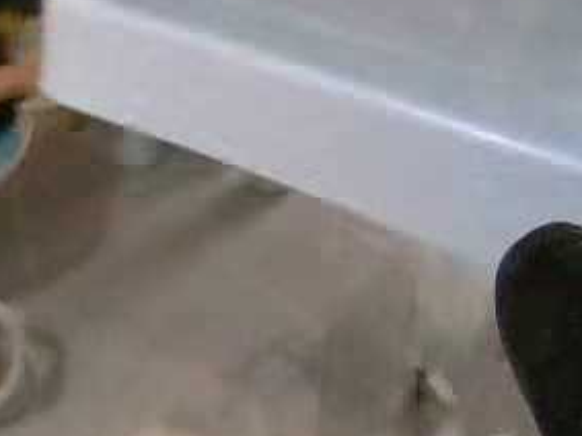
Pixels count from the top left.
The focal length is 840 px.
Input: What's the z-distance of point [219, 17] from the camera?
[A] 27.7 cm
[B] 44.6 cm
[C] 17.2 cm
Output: [A] 27.7 cm
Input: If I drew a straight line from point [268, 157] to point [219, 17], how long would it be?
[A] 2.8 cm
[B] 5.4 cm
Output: [B] 5.4 cm
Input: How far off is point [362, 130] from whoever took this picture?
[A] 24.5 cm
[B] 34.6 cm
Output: [A] 24.5 cm
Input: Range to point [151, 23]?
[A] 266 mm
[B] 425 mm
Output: [A] 266 mm
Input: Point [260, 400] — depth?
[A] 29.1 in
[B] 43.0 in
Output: [B] 43.0 in
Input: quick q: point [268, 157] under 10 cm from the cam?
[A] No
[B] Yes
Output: [A] No
